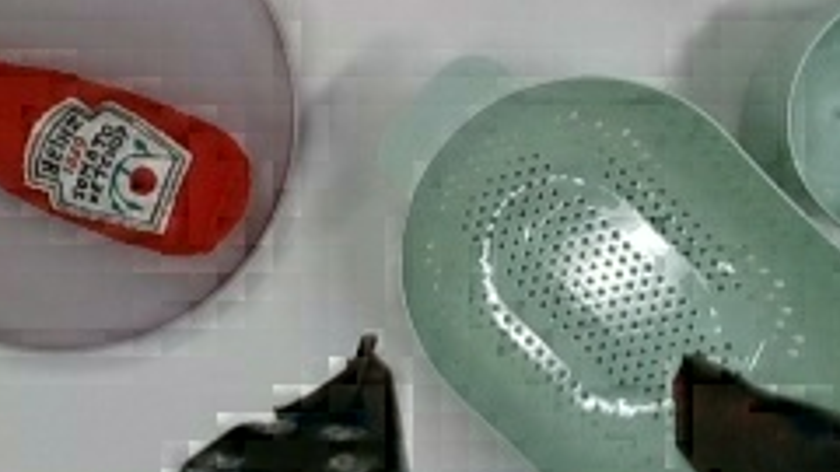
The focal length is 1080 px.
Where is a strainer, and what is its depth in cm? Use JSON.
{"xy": [642, 302], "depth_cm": 56.5}
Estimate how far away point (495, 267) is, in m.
0.56
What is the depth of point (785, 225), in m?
0.52
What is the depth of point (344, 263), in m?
0.59
